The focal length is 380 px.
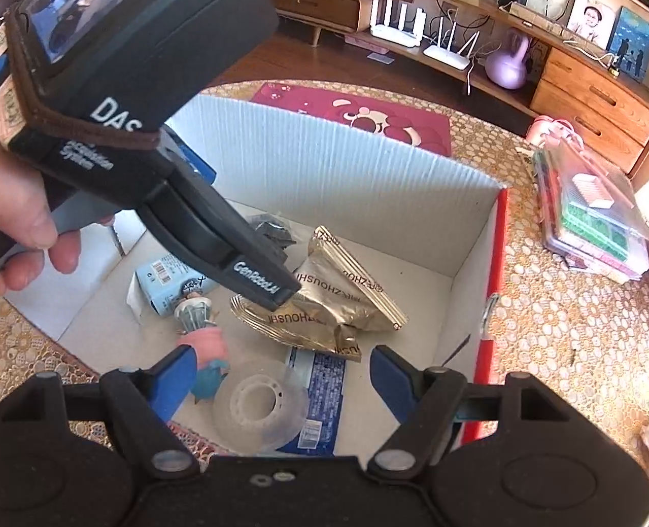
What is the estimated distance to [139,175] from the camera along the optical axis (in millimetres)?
95

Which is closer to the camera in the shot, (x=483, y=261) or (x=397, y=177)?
(x=483, y=261)

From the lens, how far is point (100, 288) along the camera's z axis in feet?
0.909

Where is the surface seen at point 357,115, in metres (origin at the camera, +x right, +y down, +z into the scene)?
(0.043, -0.178, 0.432)

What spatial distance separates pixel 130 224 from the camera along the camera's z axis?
0.960 ft

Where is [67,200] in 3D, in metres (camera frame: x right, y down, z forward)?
(-0.084, -0.021, 0.103)

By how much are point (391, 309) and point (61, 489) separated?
0.250m

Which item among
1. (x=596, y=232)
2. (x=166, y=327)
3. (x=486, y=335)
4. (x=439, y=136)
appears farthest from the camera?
(x=439, y=136)

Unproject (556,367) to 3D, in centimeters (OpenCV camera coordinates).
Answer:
(20.7, 9.0, 27.8)

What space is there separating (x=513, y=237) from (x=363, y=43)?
5.747 ft

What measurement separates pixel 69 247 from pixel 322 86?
0.472m

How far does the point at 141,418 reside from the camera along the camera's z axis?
0.212 ft

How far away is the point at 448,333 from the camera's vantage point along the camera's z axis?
0.260 m

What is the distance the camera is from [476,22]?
139.6 cm

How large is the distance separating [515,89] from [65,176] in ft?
5.587

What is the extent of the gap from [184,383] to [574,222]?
0.383m

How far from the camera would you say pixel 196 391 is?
0.730 ft

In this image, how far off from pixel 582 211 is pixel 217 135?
37.1 cm

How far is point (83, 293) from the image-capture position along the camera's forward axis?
0.859 ft

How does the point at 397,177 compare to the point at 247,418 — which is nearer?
the point at 247,418

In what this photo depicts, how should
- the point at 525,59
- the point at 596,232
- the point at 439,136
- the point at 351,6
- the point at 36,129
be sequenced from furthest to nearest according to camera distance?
the point at 351,6 → the point at 525,59 → the point at 439,136 → the point at 596,232 → the point at 36,129

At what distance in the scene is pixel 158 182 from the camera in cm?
10.3

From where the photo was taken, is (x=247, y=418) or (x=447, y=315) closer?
(x=247, y=418)
